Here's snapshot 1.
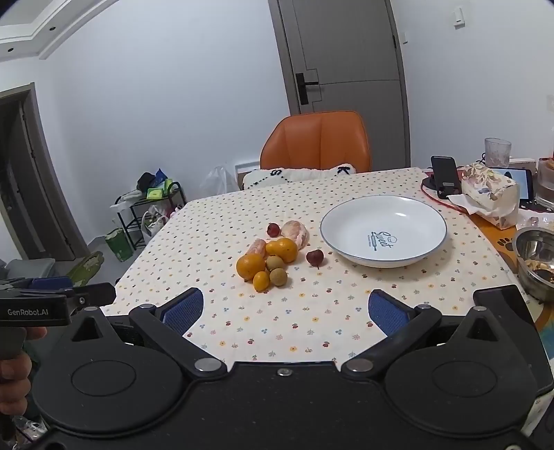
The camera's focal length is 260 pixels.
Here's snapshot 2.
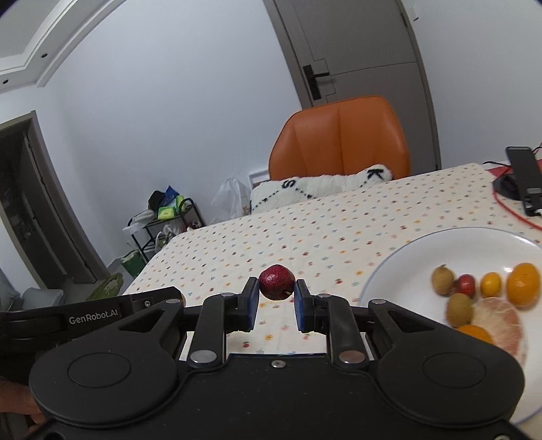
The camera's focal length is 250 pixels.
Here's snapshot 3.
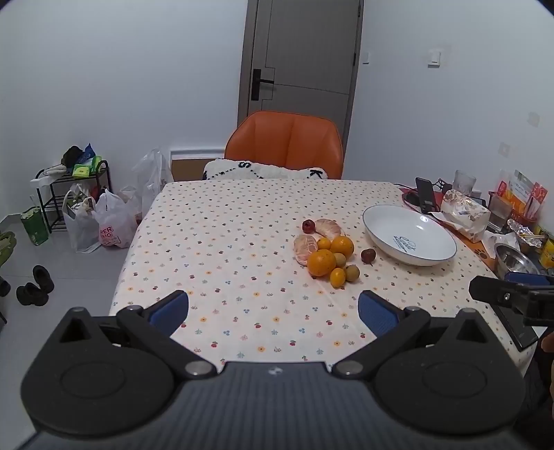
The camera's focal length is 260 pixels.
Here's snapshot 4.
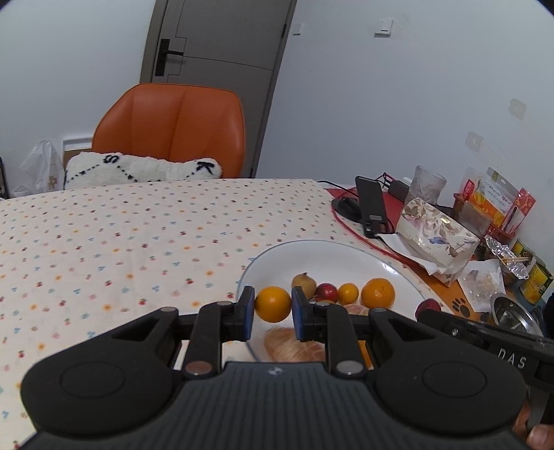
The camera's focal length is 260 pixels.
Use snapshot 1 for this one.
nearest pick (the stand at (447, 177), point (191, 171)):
The stand at (447, 177).
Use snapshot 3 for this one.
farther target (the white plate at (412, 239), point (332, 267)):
The white plate at (412, 239).
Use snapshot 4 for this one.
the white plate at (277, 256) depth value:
26.6 cm.
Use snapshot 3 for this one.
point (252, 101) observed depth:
166.6 cm.
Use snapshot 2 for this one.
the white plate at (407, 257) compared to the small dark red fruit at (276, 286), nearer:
The small dark red fruit.
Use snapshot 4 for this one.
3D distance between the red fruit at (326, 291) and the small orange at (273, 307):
12.0 cm.
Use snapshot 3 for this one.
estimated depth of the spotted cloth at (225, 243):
43.5 cm.
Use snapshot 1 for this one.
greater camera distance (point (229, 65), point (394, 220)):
Point (229, 65).
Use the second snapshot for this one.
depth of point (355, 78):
135.7 cm.
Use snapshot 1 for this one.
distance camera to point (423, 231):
38.9 cm.
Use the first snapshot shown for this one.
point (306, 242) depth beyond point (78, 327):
39.1 cm.
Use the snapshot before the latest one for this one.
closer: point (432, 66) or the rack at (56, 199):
Point (432, 66).
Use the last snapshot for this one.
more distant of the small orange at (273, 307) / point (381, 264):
Point (381, 264).
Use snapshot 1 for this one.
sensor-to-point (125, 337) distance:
7.5 cm.
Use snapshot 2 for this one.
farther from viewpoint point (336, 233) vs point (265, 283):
Point (336, 233).
